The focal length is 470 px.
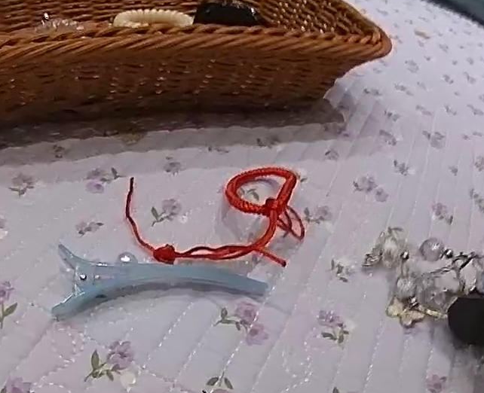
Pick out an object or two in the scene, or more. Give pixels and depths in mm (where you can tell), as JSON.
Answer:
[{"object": "blue hair clip", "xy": [145, 279], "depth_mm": 161}, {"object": "red cord bracelet", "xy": [271, 209]}, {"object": "wicker basket", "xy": [108, 71], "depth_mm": 215}, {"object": "cream bracelet", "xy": [150, 18]}]

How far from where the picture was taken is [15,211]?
176 millimetres

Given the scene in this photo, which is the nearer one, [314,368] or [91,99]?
[314,368]

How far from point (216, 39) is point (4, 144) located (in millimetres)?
115

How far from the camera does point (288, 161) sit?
9.50 inches

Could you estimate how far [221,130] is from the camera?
0.25 metres

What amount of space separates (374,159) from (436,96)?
0.15 metres

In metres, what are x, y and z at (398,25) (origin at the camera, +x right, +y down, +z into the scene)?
(0.193, -0.224, 0.540)

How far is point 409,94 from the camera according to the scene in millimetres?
345

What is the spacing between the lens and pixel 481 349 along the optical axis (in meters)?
0.16

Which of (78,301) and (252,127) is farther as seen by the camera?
(252,127)

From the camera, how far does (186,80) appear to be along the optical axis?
239 mm

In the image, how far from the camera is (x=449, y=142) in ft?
0.97

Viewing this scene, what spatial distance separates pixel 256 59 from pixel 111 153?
86 mm

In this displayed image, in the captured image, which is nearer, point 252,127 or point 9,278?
point 9,278

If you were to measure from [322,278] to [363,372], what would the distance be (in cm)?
4.4

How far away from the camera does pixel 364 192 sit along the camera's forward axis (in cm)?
23.2

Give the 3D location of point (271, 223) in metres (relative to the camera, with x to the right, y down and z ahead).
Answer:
(0.012, 0.011, 0.186)
